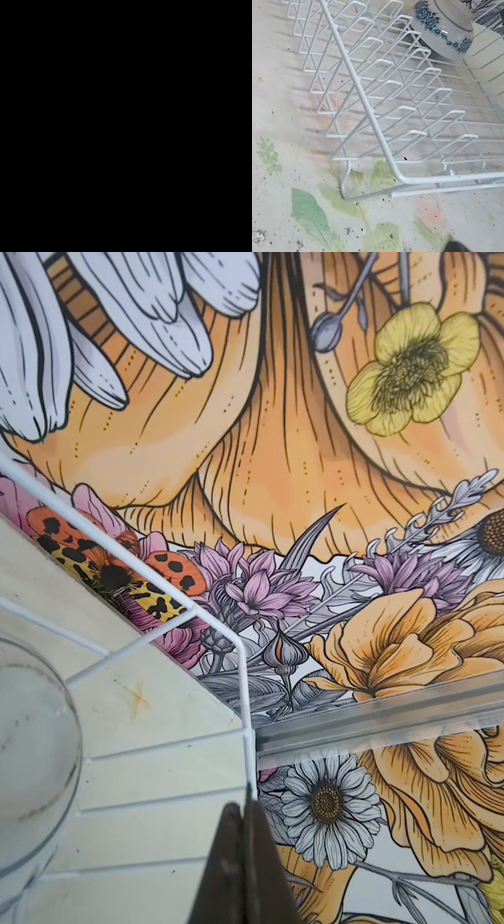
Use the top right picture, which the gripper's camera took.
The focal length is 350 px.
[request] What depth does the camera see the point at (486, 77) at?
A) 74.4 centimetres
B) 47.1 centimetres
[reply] A
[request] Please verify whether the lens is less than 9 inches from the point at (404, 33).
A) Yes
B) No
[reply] B
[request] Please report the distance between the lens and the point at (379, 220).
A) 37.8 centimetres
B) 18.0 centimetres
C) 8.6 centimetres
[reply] A
